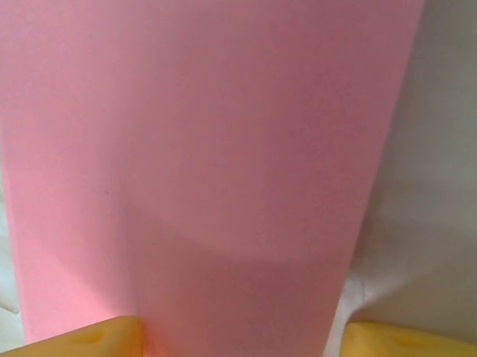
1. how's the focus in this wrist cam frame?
It's soft and a bit blurry, with little fine detail visible.
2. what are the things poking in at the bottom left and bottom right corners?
yellow gripper fingertips
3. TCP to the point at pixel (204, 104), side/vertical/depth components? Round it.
Left by 1 centimeter, then up by 5 centimeters, then forward by 0 centimeters
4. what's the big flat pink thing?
It looks like a flat pink sheet or panel with straight edges, but I can't tell exactly what it is.
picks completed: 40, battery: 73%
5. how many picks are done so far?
40 picks have been completed.
